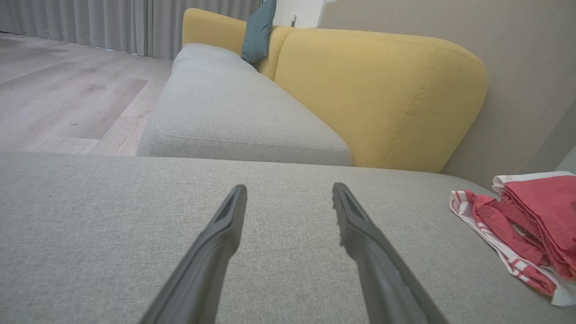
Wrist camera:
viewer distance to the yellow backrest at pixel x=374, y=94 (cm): 64.7
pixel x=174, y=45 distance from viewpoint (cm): 292.2
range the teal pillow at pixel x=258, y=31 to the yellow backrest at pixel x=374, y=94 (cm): 129.0
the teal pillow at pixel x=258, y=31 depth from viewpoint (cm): 156.1
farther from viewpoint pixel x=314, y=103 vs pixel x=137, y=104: pixel x=137, y=104
